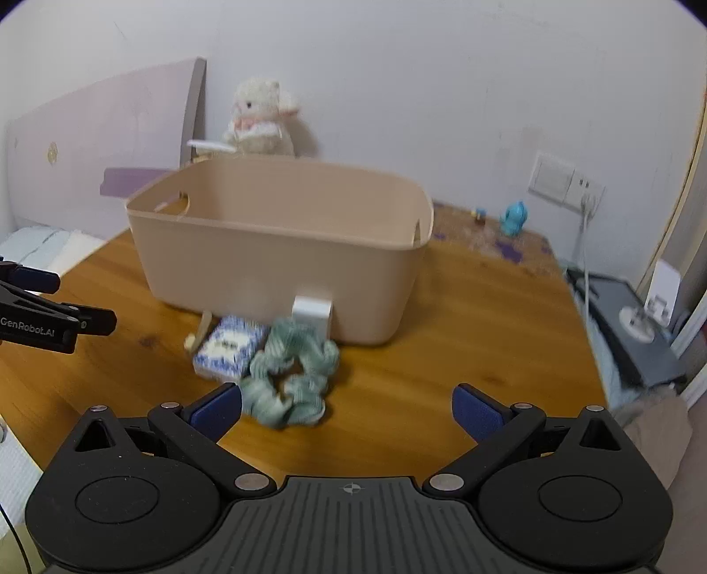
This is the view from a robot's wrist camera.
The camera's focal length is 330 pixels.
**Question:** Please report the distance between the lens and the surface at x=517, y=430. Answer in inches.
**Answer:** 3.0

**Question:** The surface at x=342, y=381 vs the surface at x=204, y=218, which is nearer the lens?
**Answer:** surface at x=342, y=381

**Question:** What depth does the camera see the surface at x=218, y=225 at? Answer in inches.
**Answer:** 9.4

**Question:** Camera distance of the surface at x=240, y=357? Answer in inches.
**Answer:** 10.6

**Question:** How far do you reckon the surface at x=242, y=284 is from the surface at x=218, y=225? Answer in inches.
**Answer:** 2.3

**Question:** How far from the surface at x=517, y=430 is the surface at x=579, y=393? Answer in inches.
**Answer:** 12.6

**Question:** What's the spatial distance between the surface at x=342, y=381 and the surface at x=240, y=357? Answer in inches.
**Answer:** 3.7

